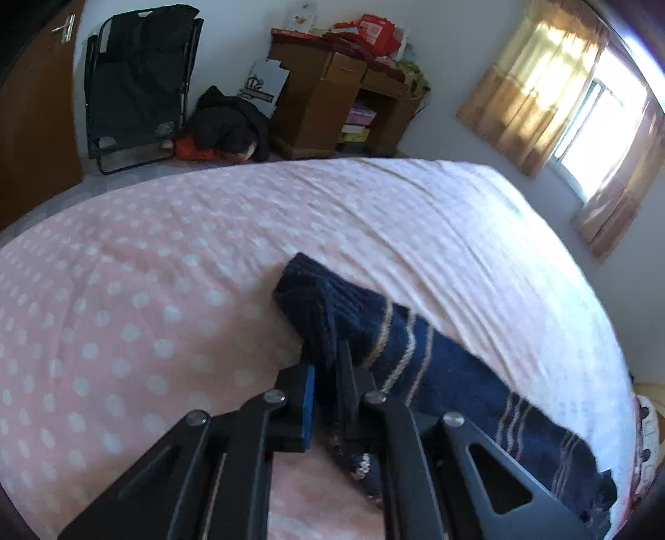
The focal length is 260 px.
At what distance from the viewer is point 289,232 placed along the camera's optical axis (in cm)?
15.0

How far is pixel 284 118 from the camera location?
123.9cm

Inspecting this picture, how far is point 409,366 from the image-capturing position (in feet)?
0.393

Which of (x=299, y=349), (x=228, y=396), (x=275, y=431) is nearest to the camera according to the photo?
(x=275, y=431)

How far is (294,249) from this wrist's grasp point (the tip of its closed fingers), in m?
0.059

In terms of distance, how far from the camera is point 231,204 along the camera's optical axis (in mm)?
151

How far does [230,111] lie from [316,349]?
1485 mm

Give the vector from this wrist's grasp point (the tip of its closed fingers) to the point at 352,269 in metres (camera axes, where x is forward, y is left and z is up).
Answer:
(0.018, -0.016, 0.042)

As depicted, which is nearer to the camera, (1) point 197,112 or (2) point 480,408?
(2) point 480,408

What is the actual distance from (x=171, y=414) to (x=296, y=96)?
150.3 centimetres

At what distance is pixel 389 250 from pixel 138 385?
16.6 centimetres

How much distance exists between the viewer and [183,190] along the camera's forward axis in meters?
0.149

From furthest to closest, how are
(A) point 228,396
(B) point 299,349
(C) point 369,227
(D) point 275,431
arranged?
(C) point 369,227, (B) point 299,349, (A) point 228,396, (D) point 275,431

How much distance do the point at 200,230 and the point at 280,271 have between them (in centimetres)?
5.2

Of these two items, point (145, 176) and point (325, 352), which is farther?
point (145, 176)

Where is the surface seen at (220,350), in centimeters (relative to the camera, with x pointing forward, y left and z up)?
(9.5, 4.3, -2.8)

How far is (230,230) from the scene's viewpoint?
135mm

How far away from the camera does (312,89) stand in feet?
3.395

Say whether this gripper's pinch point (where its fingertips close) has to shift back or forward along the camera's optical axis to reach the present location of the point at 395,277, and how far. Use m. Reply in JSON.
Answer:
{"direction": "forward", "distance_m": 0.028}

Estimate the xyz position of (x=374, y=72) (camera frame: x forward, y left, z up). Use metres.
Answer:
(1.115, -0.287, 1.243)

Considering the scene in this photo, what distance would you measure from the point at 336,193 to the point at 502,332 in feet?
0.600

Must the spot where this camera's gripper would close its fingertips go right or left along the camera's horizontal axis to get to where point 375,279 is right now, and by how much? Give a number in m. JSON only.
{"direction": "right", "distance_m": 0.030}

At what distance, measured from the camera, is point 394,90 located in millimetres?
1318

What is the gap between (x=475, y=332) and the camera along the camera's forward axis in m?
0.157

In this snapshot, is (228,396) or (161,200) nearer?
(228,396)

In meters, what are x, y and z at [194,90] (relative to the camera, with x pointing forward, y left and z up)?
(1.028, 0.773, 1.128)

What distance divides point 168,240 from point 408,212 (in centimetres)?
19.9
